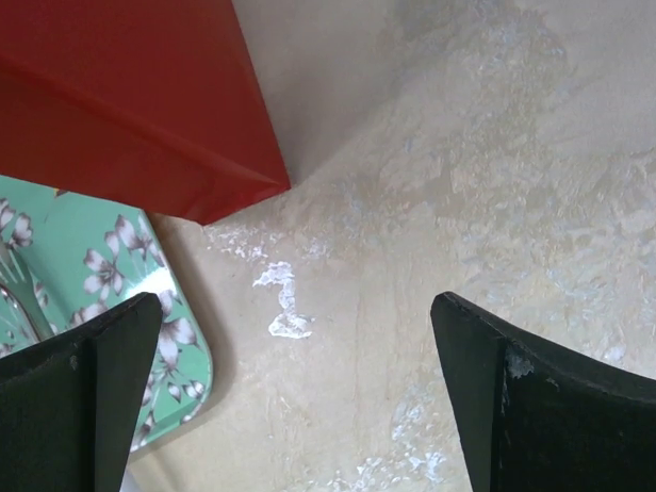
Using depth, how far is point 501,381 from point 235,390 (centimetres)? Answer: Roughly 28.1cm.
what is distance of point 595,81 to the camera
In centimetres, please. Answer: Approximately 29.0cm.
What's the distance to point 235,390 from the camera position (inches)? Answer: I'd estimate 13.7in.
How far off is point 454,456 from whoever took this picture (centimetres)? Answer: I'd estimate 30.1cm.
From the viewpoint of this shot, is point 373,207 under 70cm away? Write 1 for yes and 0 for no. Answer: 1
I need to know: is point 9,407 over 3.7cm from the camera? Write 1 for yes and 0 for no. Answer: 1
